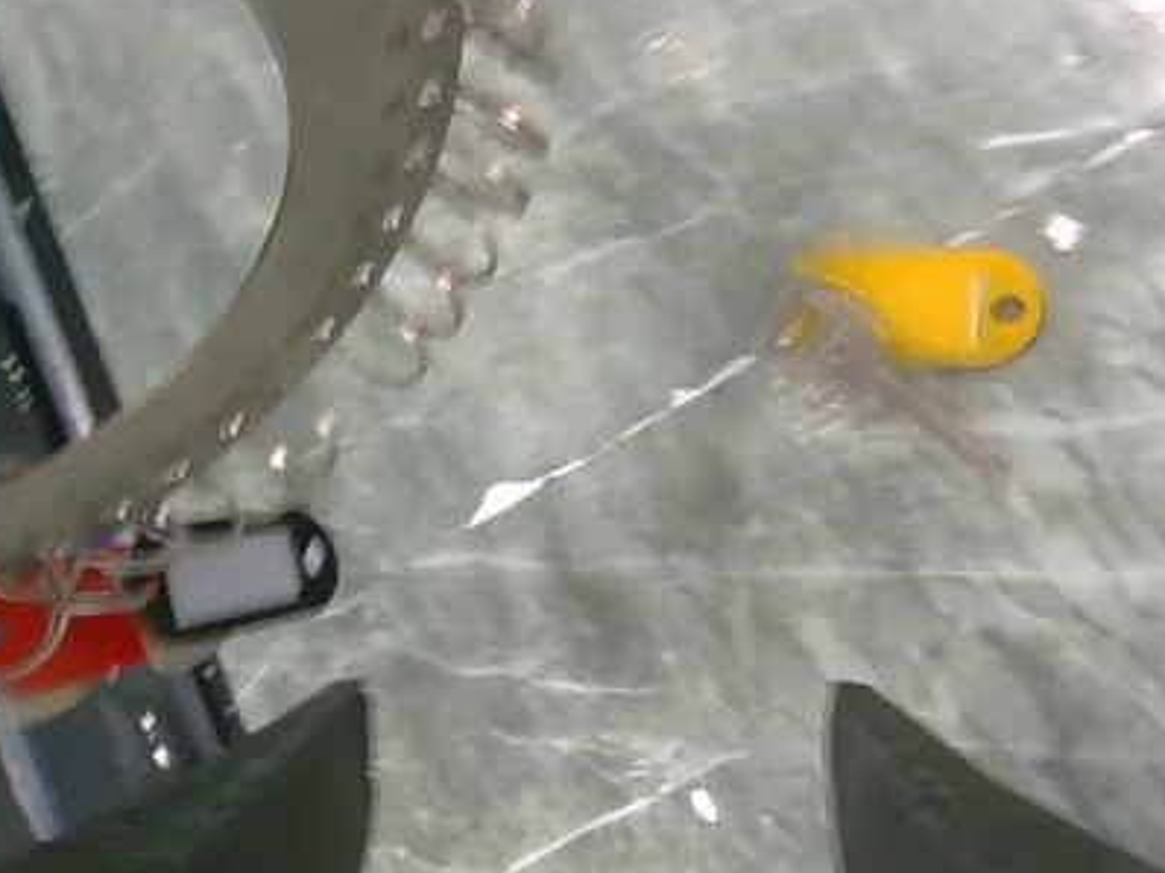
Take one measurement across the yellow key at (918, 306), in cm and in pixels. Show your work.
Actual span ≈ 2.2 cm
Edges: (916, 365), (920, 251)
Span in pixels = √((920 − 916)² + (365 − 251)²) = 114 px
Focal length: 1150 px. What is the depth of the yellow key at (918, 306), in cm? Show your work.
Distance = focal length × actual span / span in pixels = 1150 × 2.2 / 114 = 22.2 cm
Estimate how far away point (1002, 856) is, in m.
0.088
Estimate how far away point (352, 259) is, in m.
0.151
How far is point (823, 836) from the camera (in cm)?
25.0
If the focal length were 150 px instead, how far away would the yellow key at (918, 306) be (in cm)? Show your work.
Distance = focal length × actual span / span in pixels = 150 × 2.2 / 114 = 2.9 cm
